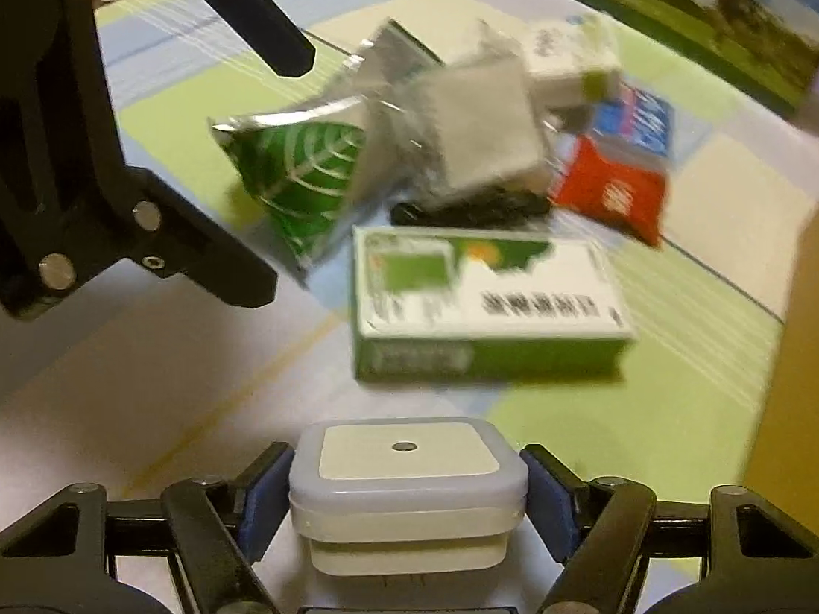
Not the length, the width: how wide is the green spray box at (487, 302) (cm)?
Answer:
approx. 6 cm
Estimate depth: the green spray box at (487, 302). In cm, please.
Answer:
approx. 21 cm
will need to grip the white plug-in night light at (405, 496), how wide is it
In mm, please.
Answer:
approx. 49 mm
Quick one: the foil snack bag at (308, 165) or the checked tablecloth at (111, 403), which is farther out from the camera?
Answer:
the foil snack bag
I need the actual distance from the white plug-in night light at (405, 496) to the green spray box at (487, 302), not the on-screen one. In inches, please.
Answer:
approx. 4 in
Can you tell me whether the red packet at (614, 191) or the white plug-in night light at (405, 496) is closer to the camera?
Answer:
the white plug-in night light
